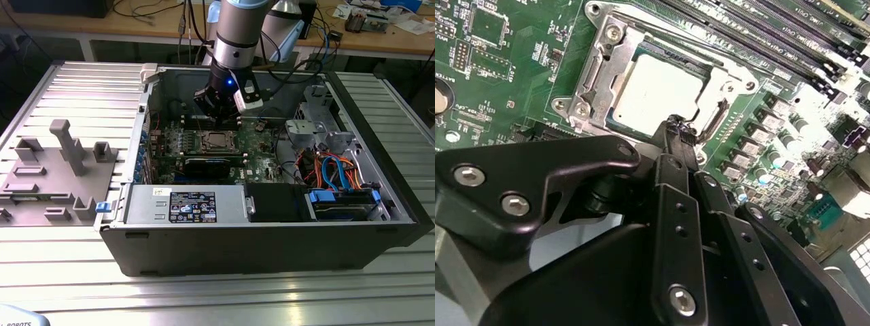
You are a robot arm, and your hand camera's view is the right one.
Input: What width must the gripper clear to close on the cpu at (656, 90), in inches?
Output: 1.7
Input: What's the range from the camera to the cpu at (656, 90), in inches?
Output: 7.0
